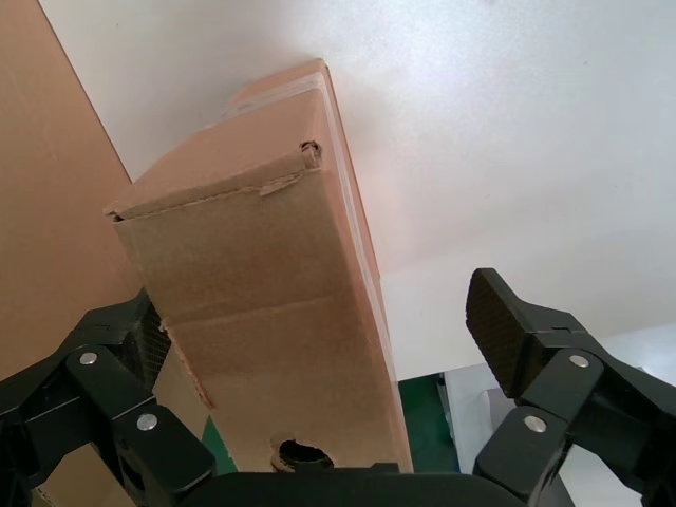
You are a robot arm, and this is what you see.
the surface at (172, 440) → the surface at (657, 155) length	38.6 cm.
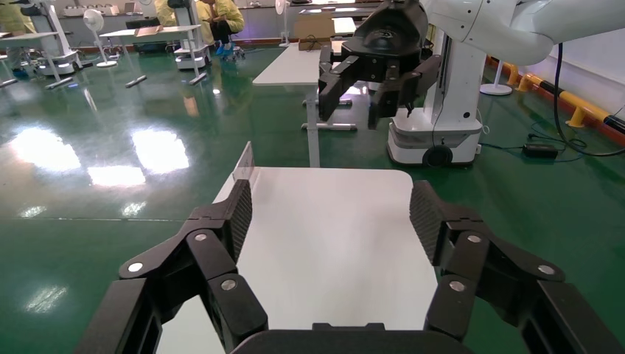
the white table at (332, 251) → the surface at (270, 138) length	207.0 cm.
